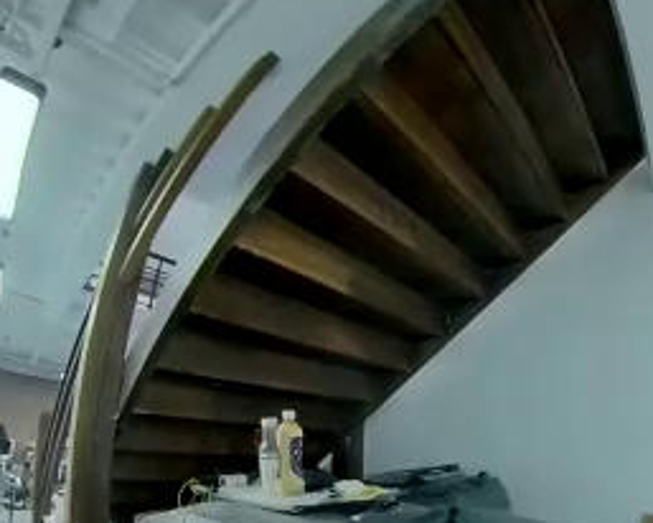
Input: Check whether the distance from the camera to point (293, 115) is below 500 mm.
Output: nope
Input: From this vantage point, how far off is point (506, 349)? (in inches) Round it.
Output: 64 in.
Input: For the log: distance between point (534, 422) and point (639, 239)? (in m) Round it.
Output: 1.00 m
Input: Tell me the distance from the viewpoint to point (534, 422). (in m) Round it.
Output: Approximately 1.40 m.
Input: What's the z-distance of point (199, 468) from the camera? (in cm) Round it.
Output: I'd estimate 186 cm.
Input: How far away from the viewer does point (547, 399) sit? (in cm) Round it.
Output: 140 cm, roughly.
